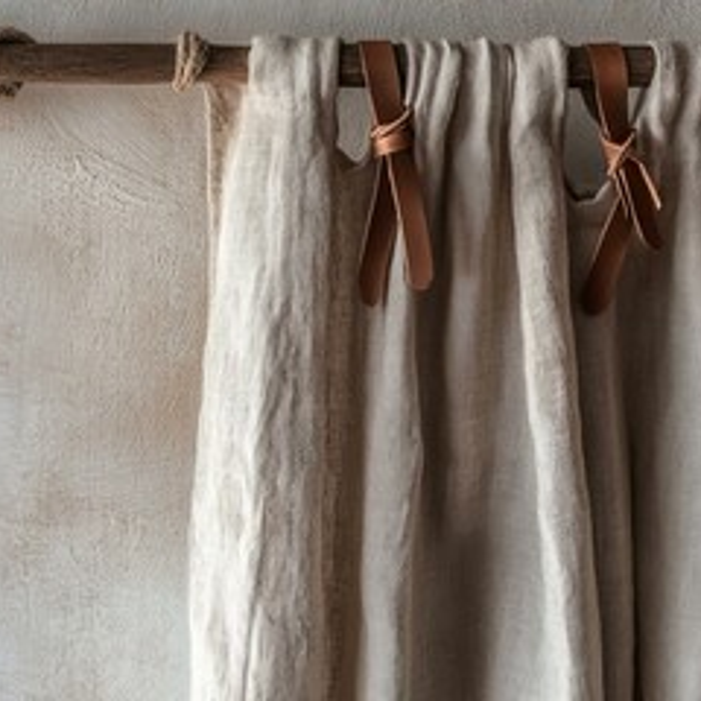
Input: Quick one: depth of the wooden curtain rod? Say it as you would aloud.
Output: One hundred seventy-six centimetres.
Input: Quick one: depth of the brown leather tie at (620, 176)? Say it as you would aloud.
Output: One hundred seventy-three centimetres.
Input: Quick one: depth of the point at (439, 392)? Say it as you would aloud.
Output: One hundred seventy-nine centimetres.
